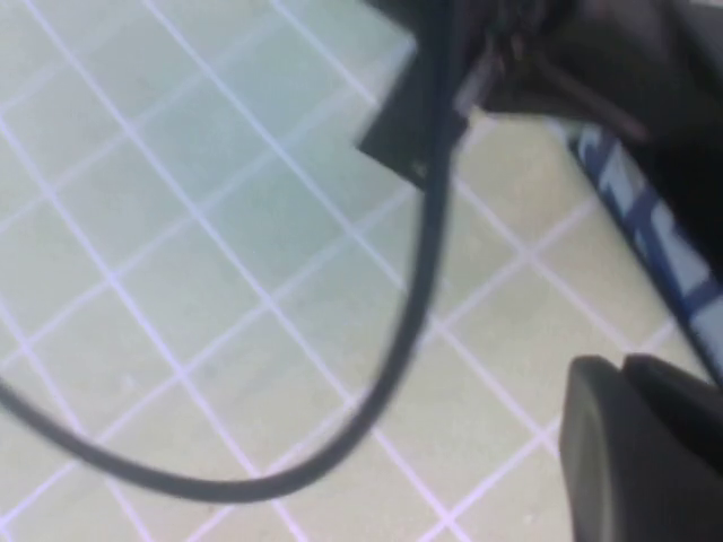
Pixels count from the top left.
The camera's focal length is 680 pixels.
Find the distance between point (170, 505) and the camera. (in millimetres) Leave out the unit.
230
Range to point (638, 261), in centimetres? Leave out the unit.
22.9
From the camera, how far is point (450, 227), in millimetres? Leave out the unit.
244
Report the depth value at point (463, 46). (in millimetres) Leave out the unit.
157
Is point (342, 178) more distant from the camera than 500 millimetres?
no
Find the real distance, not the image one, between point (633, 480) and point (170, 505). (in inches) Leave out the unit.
7.3
